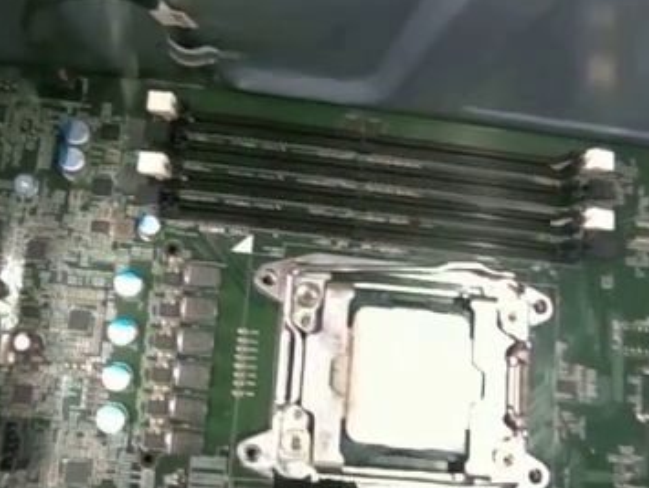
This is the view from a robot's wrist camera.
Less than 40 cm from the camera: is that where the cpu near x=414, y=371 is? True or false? true
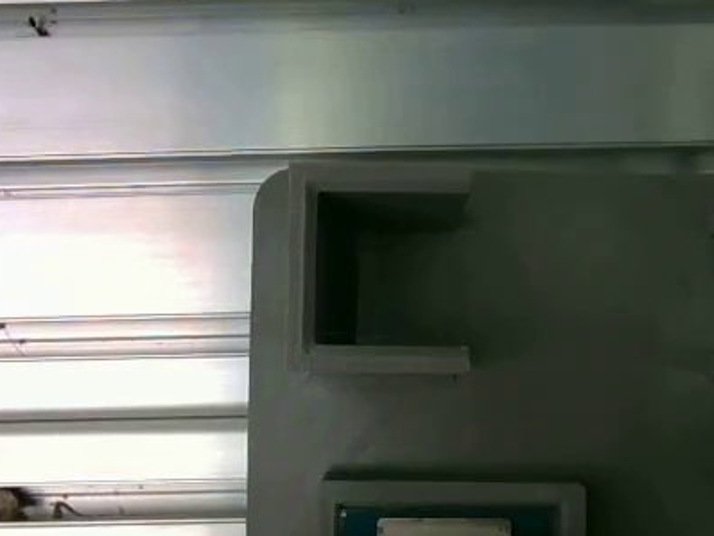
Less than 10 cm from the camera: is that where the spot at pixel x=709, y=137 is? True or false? false
